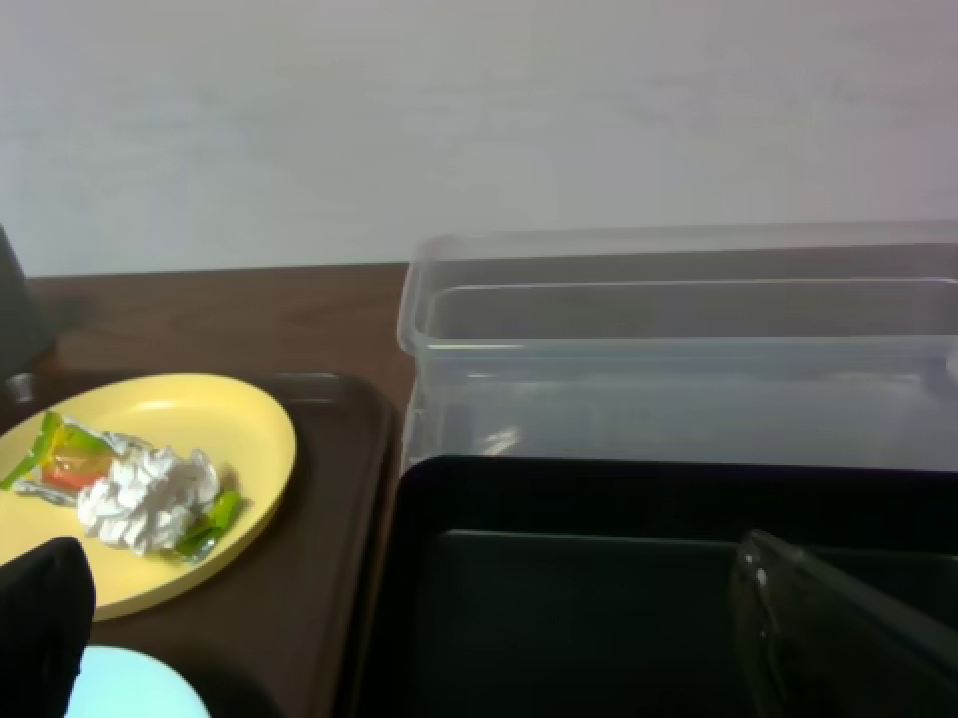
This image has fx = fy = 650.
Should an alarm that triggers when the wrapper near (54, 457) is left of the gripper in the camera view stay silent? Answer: No
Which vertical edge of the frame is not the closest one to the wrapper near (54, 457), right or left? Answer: Right
